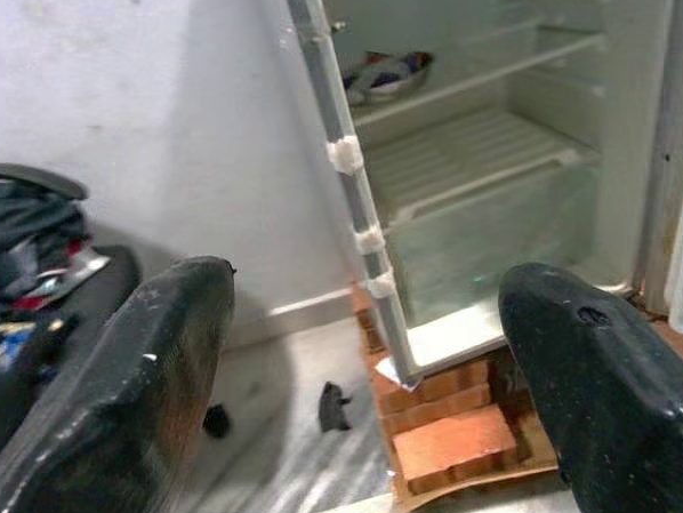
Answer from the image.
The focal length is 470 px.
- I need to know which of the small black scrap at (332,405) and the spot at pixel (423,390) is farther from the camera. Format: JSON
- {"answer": "small black scrap at (332,405)"}
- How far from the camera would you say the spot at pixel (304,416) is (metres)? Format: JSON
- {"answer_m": 1.040}
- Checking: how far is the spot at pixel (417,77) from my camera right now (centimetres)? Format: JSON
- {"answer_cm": 63.3}
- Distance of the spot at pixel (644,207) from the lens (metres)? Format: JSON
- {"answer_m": 0.683}
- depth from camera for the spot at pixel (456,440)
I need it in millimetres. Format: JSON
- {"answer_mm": 837}
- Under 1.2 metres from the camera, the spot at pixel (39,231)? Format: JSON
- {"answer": true}
